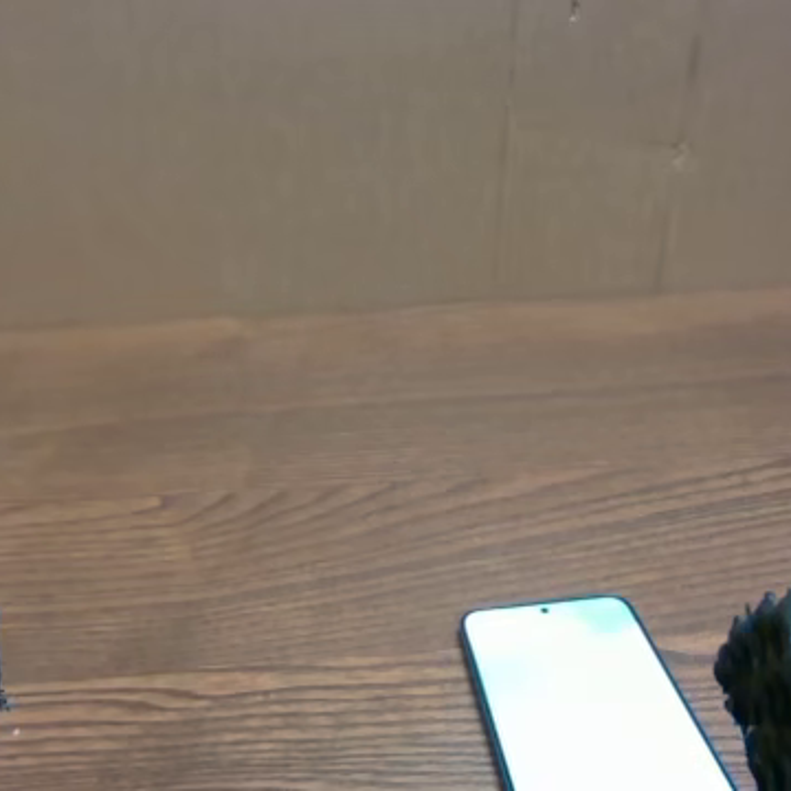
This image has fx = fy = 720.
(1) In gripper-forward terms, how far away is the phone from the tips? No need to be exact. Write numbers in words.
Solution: thirteen centimetres
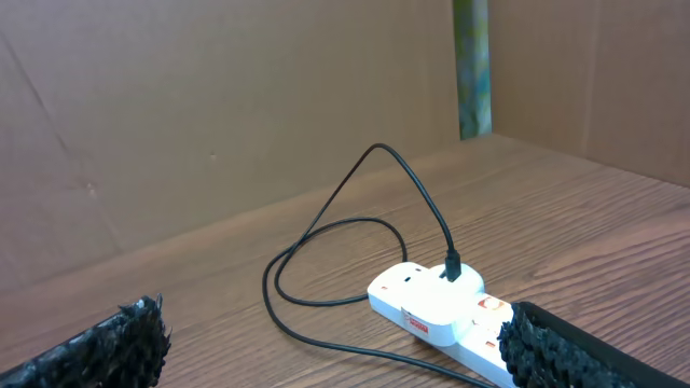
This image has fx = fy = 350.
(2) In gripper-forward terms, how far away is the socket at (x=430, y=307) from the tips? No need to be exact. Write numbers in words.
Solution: fourteen centimetres
